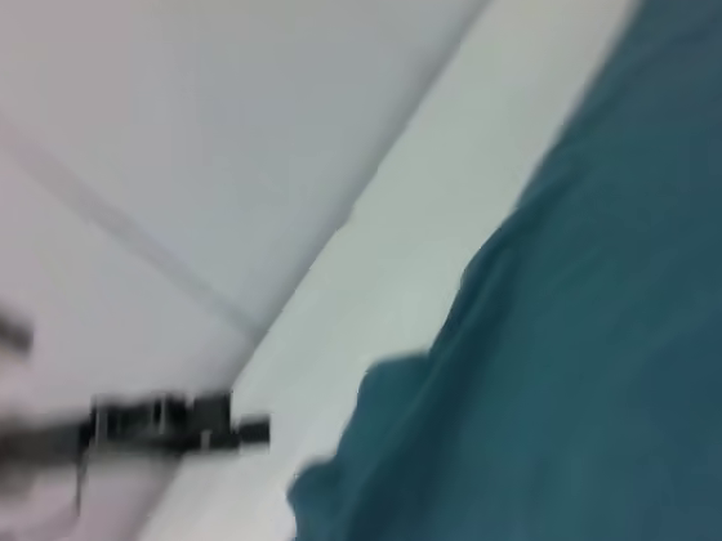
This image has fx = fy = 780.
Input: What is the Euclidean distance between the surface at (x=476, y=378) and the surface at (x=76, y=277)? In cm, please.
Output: 44.6
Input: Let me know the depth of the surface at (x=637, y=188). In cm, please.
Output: 51.6
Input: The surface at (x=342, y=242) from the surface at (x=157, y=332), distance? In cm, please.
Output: 21.4
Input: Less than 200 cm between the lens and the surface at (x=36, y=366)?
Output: Yes
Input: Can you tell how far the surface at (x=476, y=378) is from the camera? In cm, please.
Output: 51.1
